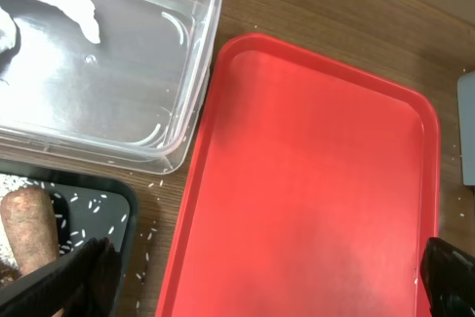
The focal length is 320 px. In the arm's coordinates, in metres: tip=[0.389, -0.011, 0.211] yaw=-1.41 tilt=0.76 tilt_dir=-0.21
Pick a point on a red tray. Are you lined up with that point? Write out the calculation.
Red tray: pixel (307, 220)
Spot straight below the gripper: (193, 231)
Gap right in the picture: about 0.119 m
Gap up in the picture: about 0.011 m
Picture right, in the arm's axes = (cos(yaw), sin(yaw)) = (cos(-1.41), sin(-1.41)) = (0.160, -0.987)
Picture up, in the arm's axes = (-sin(yaw), cos(yaw)) = (0.987, 0.160)
Move = gap right * picture right + gap up * picture up = 0.119 * (0.160, -0.987) + 0.011 * (0.987, 0.160) = (0.030, -0.116) m
New position = tip + move = (0.389, -0.011) + (0.030, -0.116) = (0.419, -0.127) m
Length of the move = sqrt(0.030^2 + (-0.116)^2) = 0.120 m
Lined up (within 0.02 m)? 0.120 >= 0.02, so no
